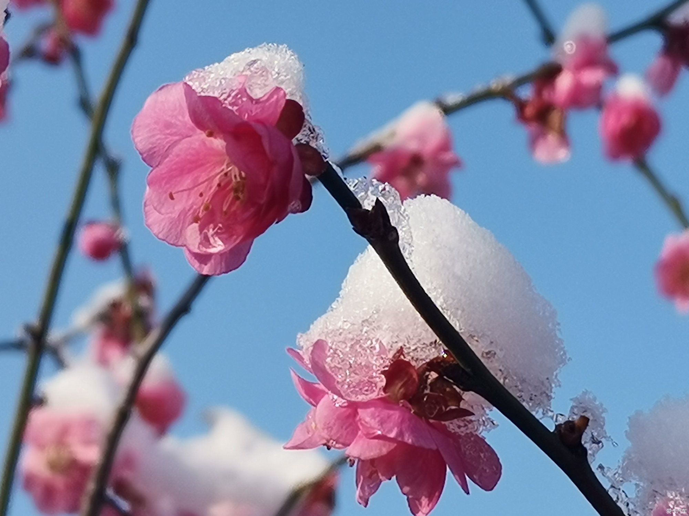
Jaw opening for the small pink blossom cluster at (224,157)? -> approximately 2.1 cm
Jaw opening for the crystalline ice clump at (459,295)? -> approximately 2.6 cm
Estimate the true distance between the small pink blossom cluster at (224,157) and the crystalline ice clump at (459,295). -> approximately 3.2 cm
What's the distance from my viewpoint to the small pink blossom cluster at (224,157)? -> approximately 14.6 cm
